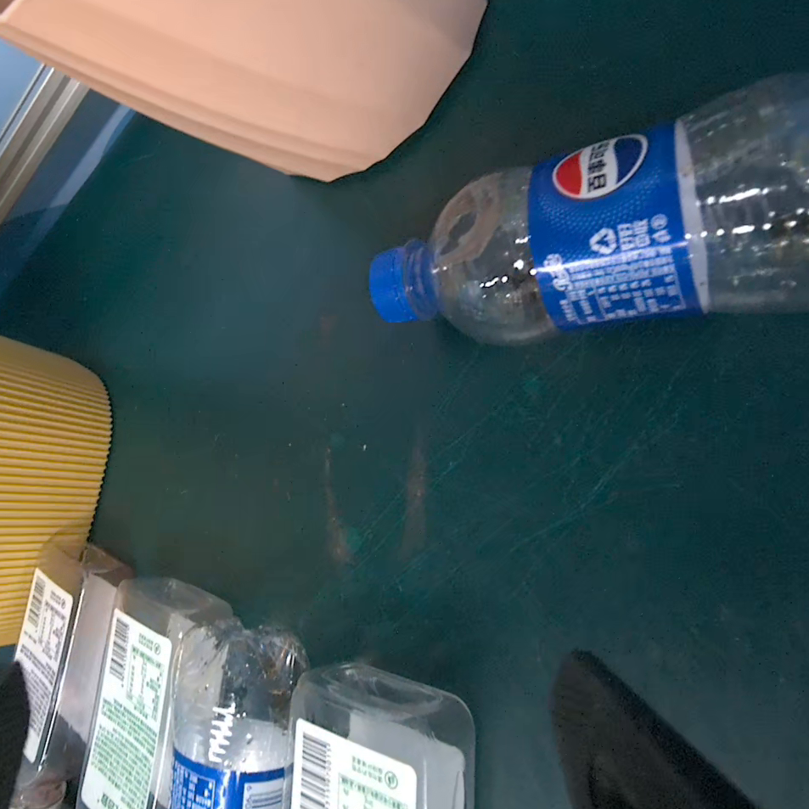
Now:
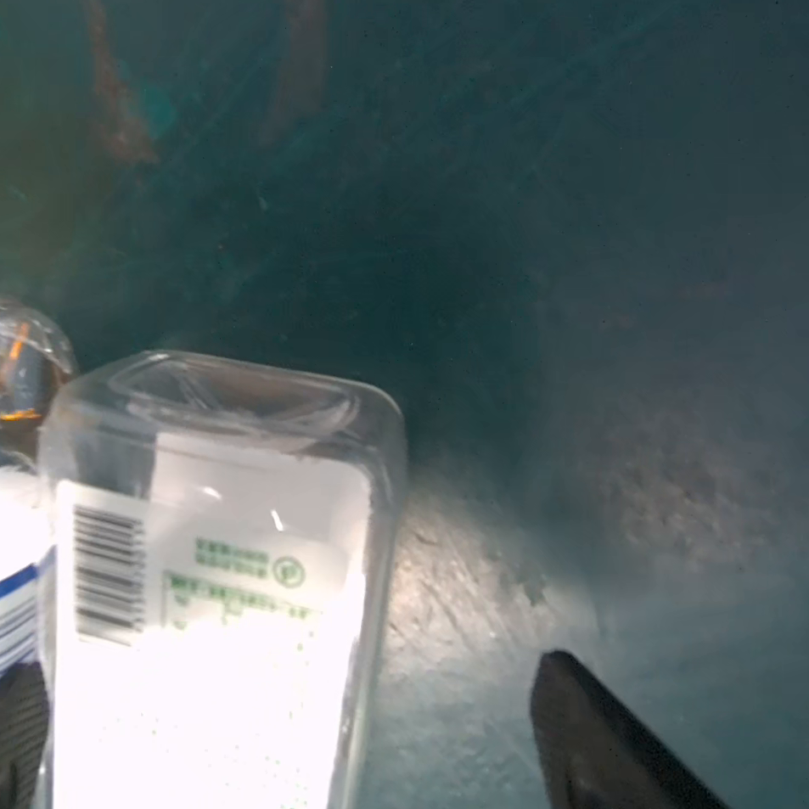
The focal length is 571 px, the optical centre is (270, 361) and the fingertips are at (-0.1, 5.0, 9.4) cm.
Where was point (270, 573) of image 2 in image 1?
[383, 780]
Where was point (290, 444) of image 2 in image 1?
[398, 715]
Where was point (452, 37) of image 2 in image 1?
[478, 521]
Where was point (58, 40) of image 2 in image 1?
[313, 506]
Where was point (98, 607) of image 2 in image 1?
[309, 792]
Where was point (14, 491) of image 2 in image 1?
[275, 732]
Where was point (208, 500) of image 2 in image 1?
[361, 738]
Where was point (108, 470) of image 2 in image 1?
[320, 717]
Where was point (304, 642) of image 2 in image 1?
out of view
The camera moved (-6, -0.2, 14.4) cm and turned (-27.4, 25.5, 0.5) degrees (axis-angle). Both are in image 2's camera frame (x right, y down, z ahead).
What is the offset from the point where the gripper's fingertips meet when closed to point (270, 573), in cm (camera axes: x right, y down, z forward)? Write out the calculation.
Match in image 1: (383, 780)
Lens distortion: small
With the camera's turn undone = (383, 780) rotated by (27.4, -25.5, -0.5) degrees = (125, 450)
Shift in x = 125 - 270 = -145 px
Pixels from centre = 125 - 270 = -145 px
Depth = (focal length · move right - pixels from centre · move ahead) / shift = (571 · (-6) - (-145) · 14.4) / (-145) = (-3426 - (-2088)) / (-145) = -1338 / (-145) = 9.2 cm
Right of the camera ≈ 0.0 cm
Down from the camera ≈ 3.2 cm
Offset = (right, down, depth) - fingertips = (0.0, 3.2, 9.2) - (-0.1, 5.0, 9.4) = (0.1, -1.8, -0.2) cm
Between the fingers? maybe
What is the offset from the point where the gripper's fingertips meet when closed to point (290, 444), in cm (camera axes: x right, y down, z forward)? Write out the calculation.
Match in image 1: (398, 715)
Lens distortion: small
With the camera's turn undone = (398, 715) rotated by (27.4, -25.5, -0.5) degrees = (137, 402)
Shift in x = 137 - 290 = -153 px
Pixels from centre = 137 - 270 = -133 px
Depth = (focal length · move right - pixels from centre · move ahead) / shift = (571 · (-6) - (-133) · 14.4) / (-153) = (-3426 - (-1915.2)) / (-153) = -1510.8 / (-153) = 9.9 cm
Right of the camera = (x - centre x) · depth / focal length = (290 - 270) · 9.9 / 571 = 0.3 cm
Down from the camera = (y - centre y) · depth / focal length = (444 - 361) · 9.9 / 571 = 1.4 cm
Offset = (right, down, depth) - fingertips = (0.3, 1.4, 9.9) - (-0.1, 5.0, 9.4) = (0.4, -3.6, 0.5) cm
Between the fingers? no
